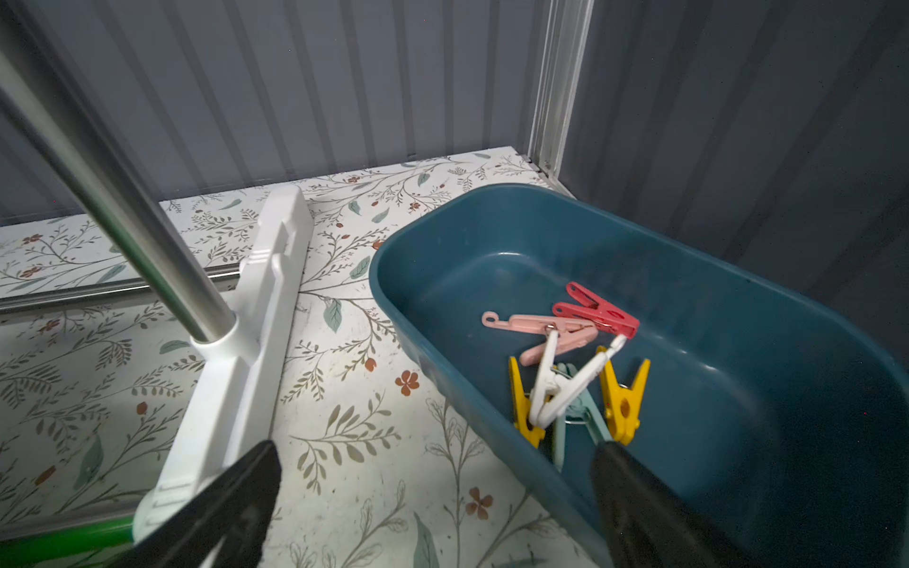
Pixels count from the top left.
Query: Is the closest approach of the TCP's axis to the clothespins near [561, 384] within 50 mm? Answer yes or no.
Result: no
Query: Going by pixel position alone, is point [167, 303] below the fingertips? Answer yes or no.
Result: no
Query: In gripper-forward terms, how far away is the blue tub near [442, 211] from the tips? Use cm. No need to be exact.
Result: approx. 17 cm
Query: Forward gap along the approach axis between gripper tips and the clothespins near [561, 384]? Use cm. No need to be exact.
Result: approx. 7 cm
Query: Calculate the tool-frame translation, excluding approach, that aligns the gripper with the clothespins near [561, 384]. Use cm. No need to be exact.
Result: 7 cm right, 4 cm down
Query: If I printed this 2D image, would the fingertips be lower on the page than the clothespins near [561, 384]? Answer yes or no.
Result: yes
